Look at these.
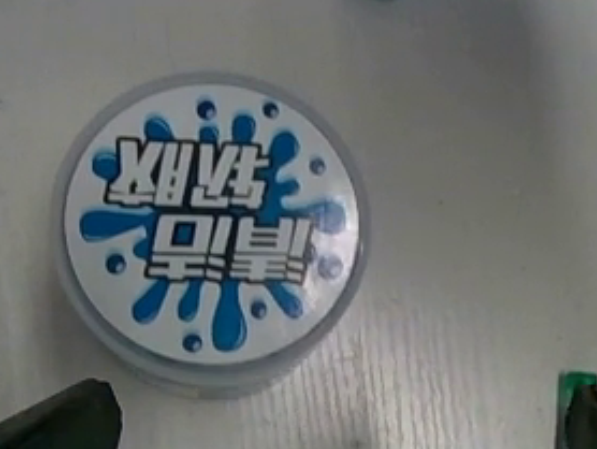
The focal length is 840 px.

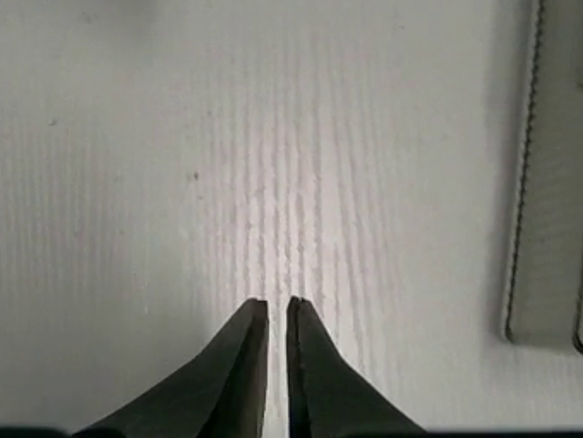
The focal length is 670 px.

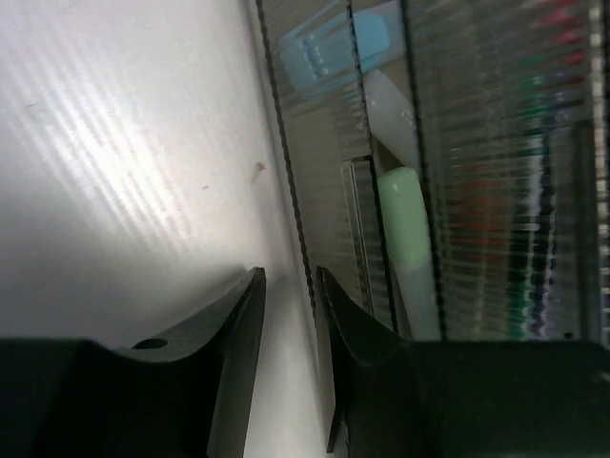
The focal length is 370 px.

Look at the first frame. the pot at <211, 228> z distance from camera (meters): 0.171
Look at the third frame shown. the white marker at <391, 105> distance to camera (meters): 0.118
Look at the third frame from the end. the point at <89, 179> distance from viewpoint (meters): 0.171
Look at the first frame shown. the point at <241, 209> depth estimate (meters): 0.173
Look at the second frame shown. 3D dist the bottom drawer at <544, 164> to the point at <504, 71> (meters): 0.048
